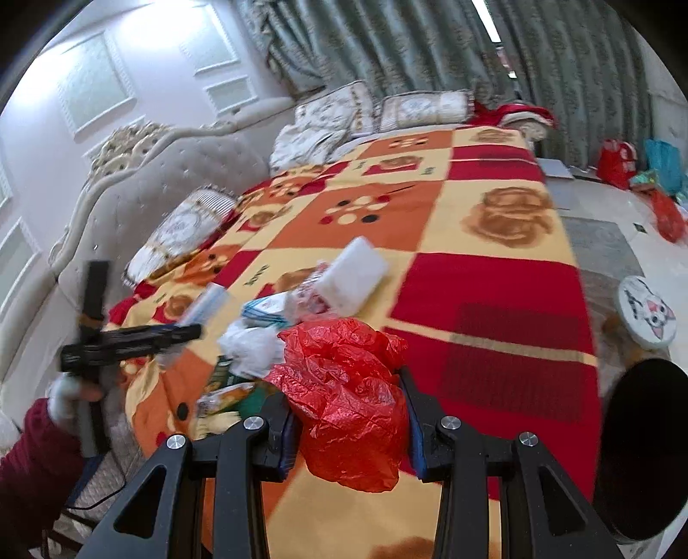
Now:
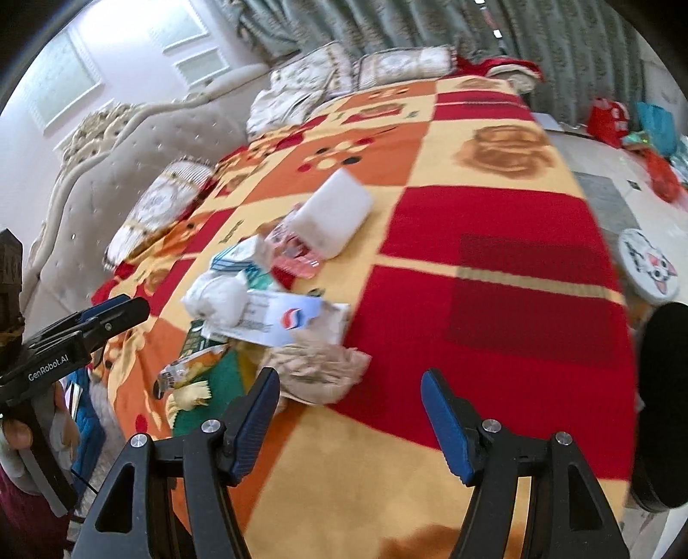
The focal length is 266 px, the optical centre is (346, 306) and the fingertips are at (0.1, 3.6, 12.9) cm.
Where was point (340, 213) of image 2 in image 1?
[358, 279]
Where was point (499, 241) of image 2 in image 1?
[492, 310]
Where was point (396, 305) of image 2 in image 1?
[399, 363]
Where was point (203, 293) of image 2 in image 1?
[240, 339]
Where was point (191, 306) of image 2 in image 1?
[228, 348]
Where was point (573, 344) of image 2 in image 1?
[544, 401]
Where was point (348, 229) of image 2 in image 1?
[364, 294]
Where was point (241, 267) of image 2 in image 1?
[270, 318]
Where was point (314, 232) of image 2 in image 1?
[336, 296]
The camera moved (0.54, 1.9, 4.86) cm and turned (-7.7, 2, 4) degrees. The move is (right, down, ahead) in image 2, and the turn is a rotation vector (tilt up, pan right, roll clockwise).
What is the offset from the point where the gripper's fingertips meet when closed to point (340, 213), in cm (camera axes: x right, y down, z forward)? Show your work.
Same point in image 1: (358, 279)
Lens distortion: too large to triangulate
Estimated depth ~ 25.2 cm
Right of the camera ~ -0.6 cm
Down from the camera ~ -9.2 cm
Offset = (right, down, depth) - fingertips = (-0.6, -9.2, 25.2) - (0.1, 3.6, 12.9) = (-0.7, -12.8, 12.3) cm
If I closed now, would that point be between the fingertips? no
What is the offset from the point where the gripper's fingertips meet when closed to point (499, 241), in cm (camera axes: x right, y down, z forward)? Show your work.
Same point in image 1: (492, 310)
Lens distortion: too large to triangulate
Estimated depth ~ 20.6 cm
Right of the camera ~ 13.9 cm
Down from the camera ~ -5.9 cm
Offset = (right, down, depth) - fingertips = (13.9, -5.9, 20.6) - (0.1, 3.6, 12.9) = (13.8, -9.5, 7.7) cm
If I closed now, would that point be between the fingertips? no
